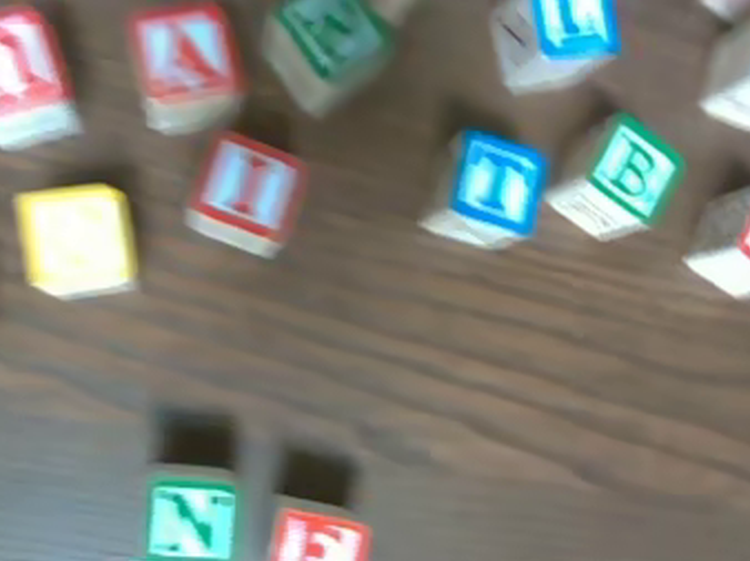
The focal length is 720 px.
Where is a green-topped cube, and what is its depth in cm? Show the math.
Position in the image: (622, 176)
Edges: (577, 151), (664, 212)
Apparent size = √((664 − 577)² + (212 − 151)²) = 106 px
Actual size ≈ 3.9 cm
Depth = focal length × actual size ÷ apparent size = 720 × 3.9 ÷ 106 = 26.5 cm
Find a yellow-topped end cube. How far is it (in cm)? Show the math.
Position in the image: (74, 220)
Edges: (68, 186), (86, 293)
Apparent size = √((86 − 68)² + (293 − 186)²) = 109 px
Actual size ≈ 3.4 cm
Depth = focal length × actual size ÷ apparent size = 720 × 3.4 ÷ 109 = 22.5 cm
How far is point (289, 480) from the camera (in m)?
0.273
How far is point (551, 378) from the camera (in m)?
0.290
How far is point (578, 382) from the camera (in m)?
0.292
